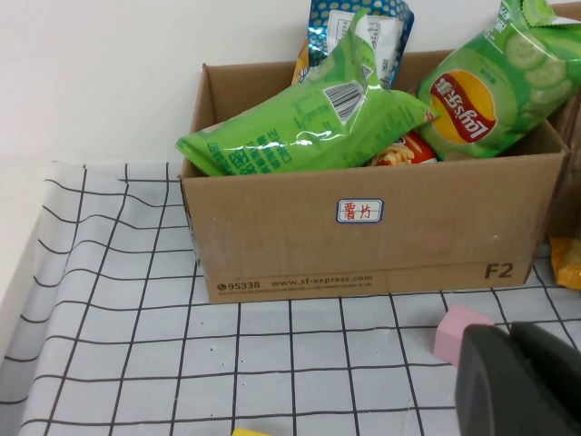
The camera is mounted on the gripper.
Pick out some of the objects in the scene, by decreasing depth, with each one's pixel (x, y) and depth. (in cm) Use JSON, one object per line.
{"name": "orange snack bag", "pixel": [302, 65], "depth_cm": 54.2}
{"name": "blue snack bag", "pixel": [391, 22], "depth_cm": 52.2}
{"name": "red snack bag", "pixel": [409, 149], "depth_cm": 48.7}
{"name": "cardboard box", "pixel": [472, 223], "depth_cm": 46.9}
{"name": "green chip bag", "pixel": [490, 92], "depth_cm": 45.1}
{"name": "pink block", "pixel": [449, 332], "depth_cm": 44.9}
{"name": "green chip bag", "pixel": [341, 116], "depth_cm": 43.7}

